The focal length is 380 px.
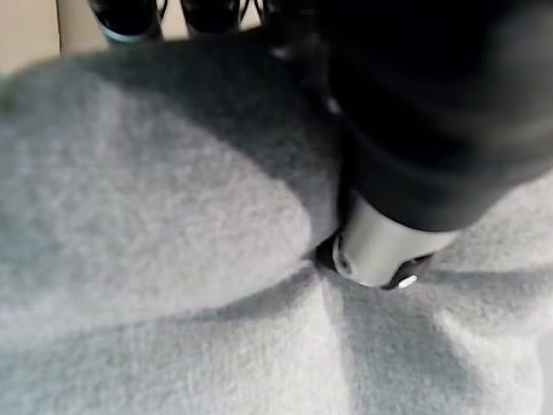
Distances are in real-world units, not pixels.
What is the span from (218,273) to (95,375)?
35 mm

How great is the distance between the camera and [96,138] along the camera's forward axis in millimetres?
68

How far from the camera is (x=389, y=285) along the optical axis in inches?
3.98

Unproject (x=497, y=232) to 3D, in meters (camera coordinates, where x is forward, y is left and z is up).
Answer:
(0.103, -0.058, -0.007)

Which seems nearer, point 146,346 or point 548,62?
point 548,62

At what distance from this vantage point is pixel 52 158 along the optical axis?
0.065m

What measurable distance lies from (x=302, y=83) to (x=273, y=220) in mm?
32

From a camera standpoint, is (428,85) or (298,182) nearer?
(428,85)

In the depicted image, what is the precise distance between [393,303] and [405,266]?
0.069ft

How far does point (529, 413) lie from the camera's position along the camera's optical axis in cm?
11.4

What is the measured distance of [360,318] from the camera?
0.114 meters

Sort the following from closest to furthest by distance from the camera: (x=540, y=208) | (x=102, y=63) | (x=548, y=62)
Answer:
(x=548, y=62), (x=102, y=63), (x=540, y=208)

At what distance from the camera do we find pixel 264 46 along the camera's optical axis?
0.088 meters

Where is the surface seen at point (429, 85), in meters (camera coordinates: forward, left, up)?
(0.053, -0.021, 0.016)

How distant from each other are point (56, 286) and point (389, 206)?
6.7cm

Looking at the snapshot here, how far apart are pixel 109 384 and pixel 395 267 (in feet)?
0.239

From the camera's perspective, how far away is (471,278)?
10.8 centimetres

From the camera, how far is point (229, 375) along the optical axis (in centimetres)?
8.5

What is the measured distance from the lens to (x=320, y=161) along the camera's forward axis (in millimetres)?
89

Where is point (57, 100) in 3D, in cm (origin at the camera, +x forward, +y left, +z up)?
(6.7, 3.8, 1.9)

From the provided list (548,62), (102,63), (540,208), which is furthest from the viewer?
(540,208)

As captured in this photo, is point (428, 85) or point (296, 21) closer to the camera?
point (428, 85)

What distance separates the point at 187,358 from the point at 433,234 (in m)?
0.062
